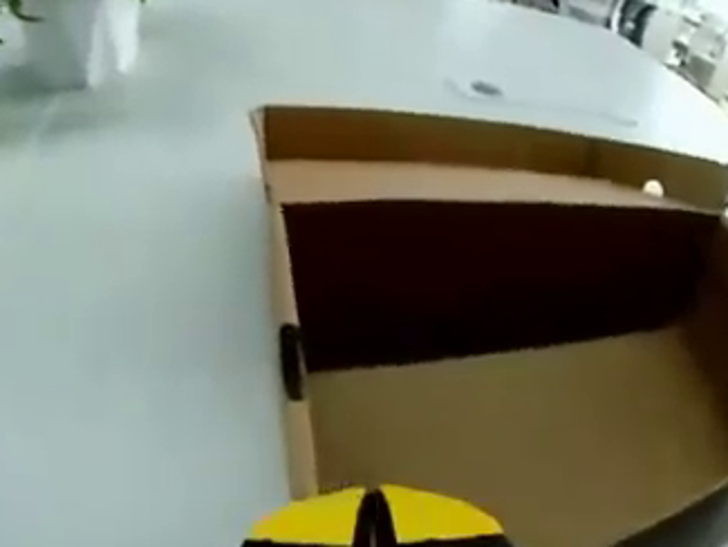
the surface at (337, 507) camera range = 3.7 in.
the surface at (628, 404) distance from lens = 9.8 in.
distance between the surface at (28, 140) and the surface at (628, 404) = 21.7 in.
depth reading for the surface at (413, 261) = 9.0 in.
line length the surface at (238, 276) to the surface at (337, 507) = 8.1 in.
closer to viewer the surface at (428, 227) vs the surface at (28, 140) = The surface at (428, 227).
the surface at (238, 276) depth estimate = 11.1 in.
